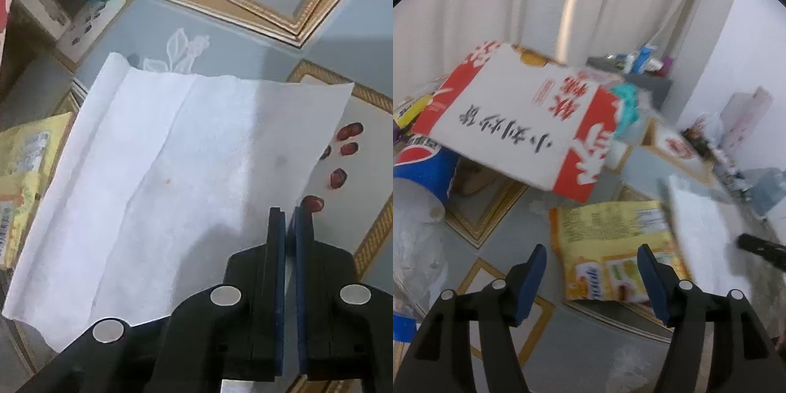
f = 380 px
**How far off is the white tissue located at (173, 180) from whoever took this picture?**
157 mm

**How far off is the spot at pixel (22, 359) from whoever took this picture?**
172 mm

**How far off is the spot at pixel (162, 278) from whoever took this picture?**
144 mm

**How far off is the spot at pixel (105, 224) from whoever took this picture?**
168 mm

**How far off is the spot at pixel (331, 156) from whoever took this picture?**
126 mm

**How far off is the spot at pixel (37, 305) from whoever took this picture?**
172 mm

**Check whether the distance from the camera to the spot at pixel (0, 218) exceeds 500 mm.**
no

